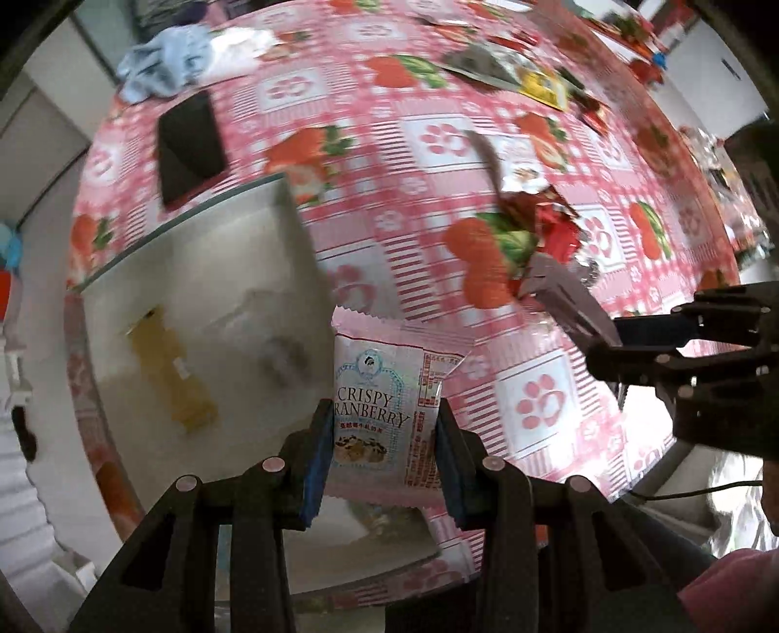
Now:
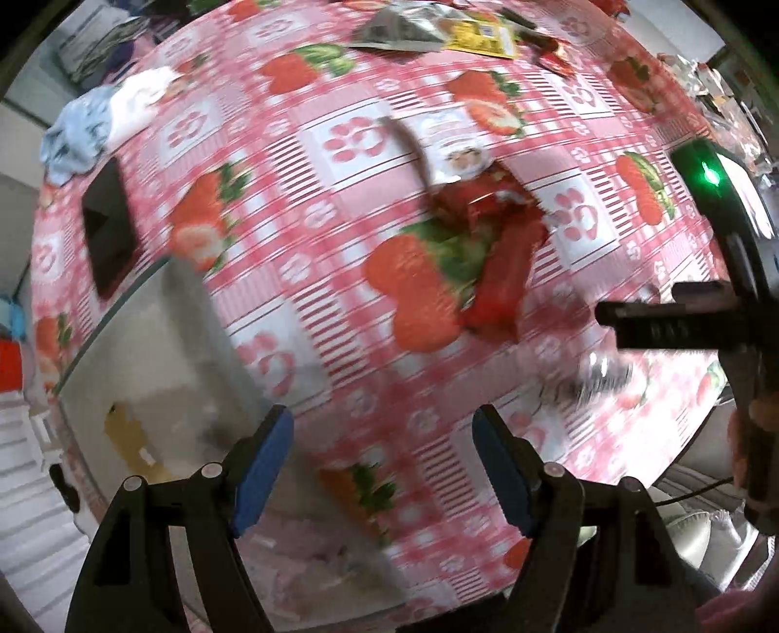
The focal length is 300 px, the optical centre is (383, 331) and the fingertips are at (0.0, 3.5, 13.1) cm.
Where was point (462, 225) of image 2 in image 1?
[525, 221]
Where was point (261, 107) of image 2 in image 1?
[366, 92]
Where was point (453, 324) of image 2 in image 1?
[507, 291]
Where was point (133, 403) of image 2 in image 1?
[178, 311]
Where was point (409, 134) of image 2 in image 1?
[488, 147]
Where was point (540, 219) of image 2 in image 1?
[576, 233]
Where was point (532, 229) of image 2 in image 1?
[570, 238]
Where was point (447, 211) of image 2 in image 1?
[515, 209]
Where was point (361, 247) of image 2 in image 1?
[444, 218]
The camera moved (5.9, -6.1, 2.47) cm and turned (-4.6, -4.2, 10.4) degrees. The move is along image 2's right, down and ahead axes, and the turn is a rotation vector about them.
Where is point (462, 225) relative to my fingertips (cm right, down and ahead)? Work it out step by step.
In image 1: (525, 221)
Lens distortion: too large to triangulate
Depth ≈ 16.5 cm
Right of the camera ≈ 4.7 cm
Down from the camera ≈ -6.2 cm
Offset = (right, down, depth) - fingertips = (4.7, -6.2, 16.5) - (0.0, 3.5, 13.1) = (4.7, -9.7, 3.4) cm
If I closed now, would that point be between the fingertips? no
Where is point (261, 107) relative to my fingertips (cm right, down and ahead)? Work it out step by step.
In image 1: (366, 92)
Lens distortion: too large to triangulate
Depth ≈ 18.6 cm
Right of the camera ≈ -10.3 cm
Down from the camera ≈ -19.0 cm
Offset = (right, down, depth) - fingertips = (-10.3, -19.0, 18.6) - (0.0, 3.5, 13.1) = (-10.3, -22.5, 5.5) cm
If I closed now, would that point be between the fingertips? no
